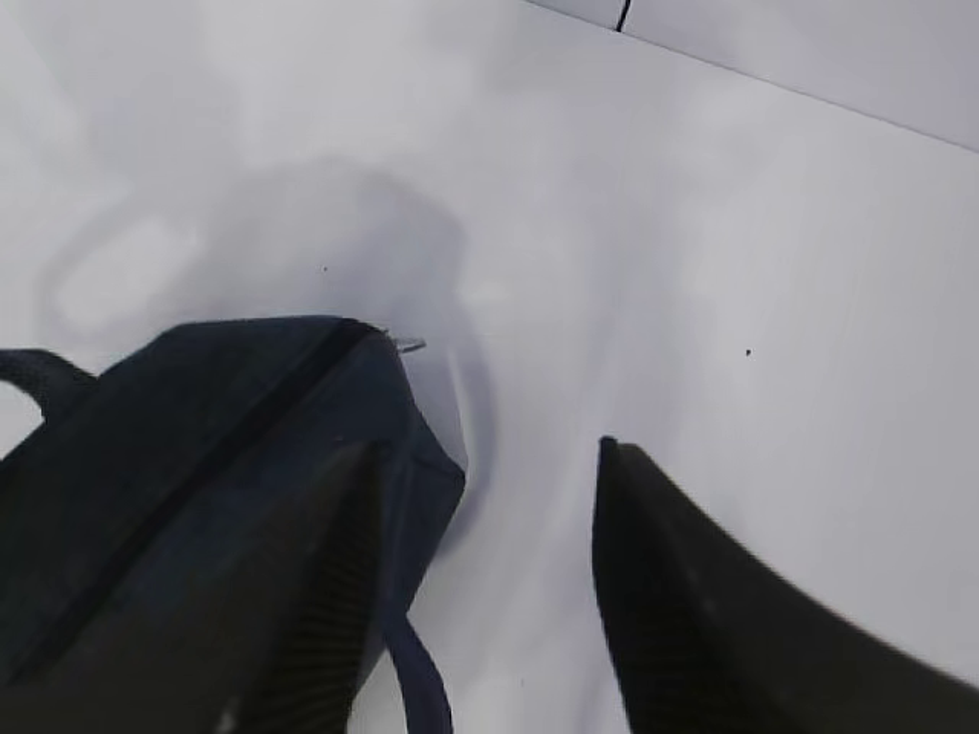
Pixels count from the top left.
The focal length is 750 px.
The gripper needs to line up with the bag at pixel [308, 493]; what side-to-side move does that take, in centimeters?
left: 2.4 centimeters
